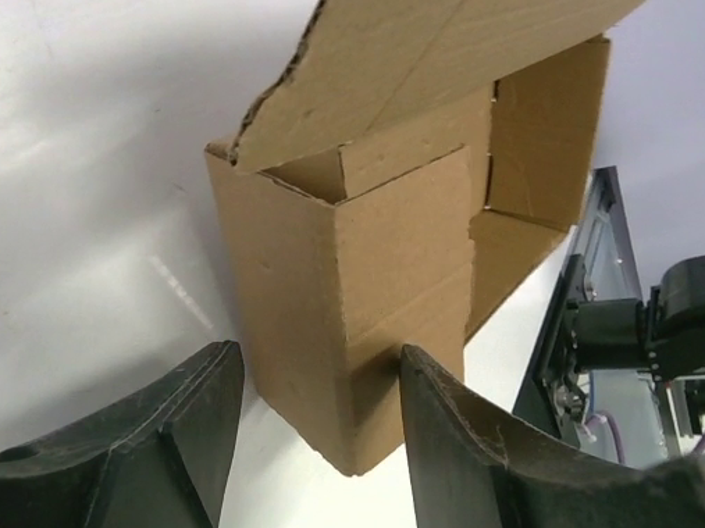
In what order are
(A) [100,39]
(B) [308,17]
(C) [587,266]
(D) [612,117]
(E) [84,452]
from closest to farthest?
1. (E) [84,452]
2. (A) [100,39]
3. (B) [308,17]
4. (C) [587,266]
5. (D) [612,117]

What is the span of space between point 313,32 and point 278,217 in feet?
0.222

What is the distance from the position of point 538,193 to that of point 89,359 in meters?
0.212

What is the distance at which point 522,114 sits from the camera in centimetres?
25.9

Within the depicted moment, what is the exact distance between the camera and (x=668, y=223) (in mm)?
704

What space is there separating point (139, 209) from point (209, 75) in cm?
6.0

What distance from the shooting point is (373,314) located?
138 millimetres

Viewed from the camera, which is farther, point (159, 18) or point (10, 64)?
point (159, 18)

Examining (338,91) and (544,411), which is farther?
(544,411)

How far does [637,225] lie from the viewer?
725 millimetres

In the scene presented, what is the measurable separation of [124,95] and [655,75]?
638mm

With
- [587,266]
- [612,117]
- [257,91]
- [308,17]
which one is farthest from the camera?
[612,117]

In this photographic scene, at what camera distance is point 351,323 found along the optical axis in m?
0.133

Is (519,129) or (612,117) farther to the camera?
(612,117)

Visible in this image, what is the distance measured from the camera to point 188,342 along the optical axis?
17.1cm

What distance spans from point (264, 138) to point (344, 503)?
7.20 inches

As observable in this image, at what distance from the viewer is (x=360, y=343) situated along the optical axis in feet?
0.453

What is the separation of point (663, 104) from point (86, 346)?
68.4cm

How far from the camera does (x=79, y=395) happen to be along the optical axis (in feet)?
0.463

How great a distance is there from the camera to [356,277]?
129 mm

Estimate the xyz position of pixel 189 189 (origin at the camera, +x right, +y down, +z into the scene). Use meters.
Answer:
(-0.054, -0.025, 0.180)

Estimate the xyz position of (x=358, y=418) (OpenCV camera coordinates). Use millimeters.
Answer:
(1, 42, 147)

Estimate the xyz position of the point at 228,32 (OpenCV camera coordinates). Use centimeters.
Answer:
(-4.6, -8.6, 20.4)
